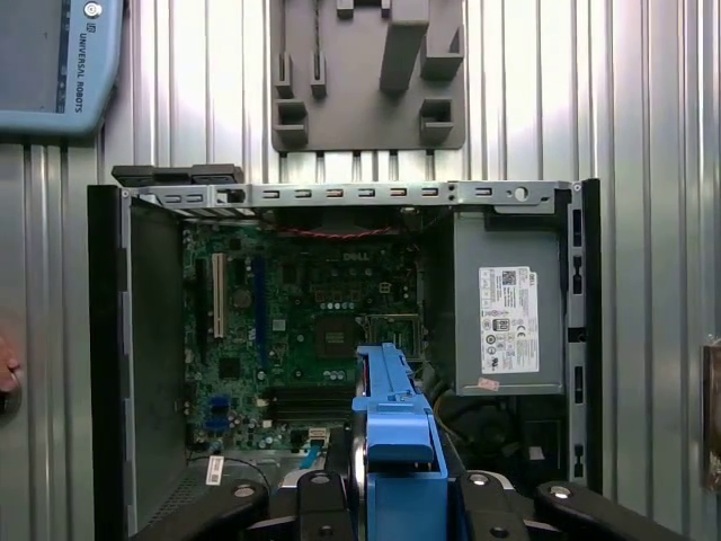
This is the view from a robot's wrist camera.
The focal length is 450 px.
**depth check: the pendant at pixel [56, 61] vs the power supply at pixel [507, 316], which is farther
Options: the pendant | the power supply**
the pendant

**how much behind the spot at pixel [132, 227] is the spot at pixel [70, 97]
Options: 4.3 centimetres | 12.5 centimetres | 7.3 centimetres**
12.5 centimetres

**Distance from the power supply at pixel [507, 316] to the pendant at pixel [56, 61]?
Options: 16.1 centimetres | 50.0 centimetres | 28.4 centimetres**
50.0 centimetres

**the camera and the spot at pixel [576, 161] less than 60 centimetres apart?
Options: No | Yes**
Yes

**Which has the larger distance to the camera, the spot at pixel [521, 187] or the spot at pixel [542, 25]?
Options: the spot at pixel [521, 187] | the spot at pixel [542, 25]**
the spot at pixel [542, 25]

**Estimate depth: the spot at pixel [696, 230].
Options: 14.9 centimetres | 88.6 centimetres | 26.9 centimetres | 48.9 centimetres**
48.9 centimetres

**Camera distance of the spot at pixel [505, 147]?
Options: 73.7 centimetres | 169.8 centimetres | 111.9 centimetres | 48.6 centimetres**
48.6 centimetres

